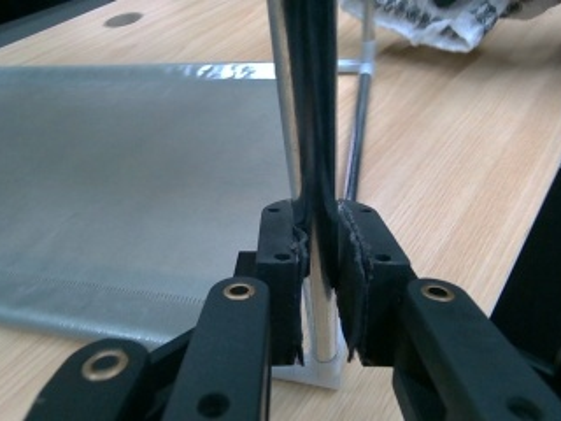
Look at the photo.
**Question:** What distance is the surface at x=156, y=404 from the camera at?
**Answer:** 6.0 cm.

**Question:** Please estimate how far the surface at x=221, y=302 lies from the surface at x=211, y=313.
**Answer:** 0.3 cm.

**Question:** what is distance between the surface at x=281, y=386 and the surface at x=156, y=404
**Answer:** 10.5 cm.

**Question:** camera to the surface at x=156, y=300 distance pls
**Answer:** 19.3 cm.

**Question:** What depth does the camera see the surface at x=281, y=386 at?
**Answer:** 15.4 cm.

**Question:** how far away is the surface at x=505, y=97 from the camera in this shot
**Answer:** 28.1 cm.

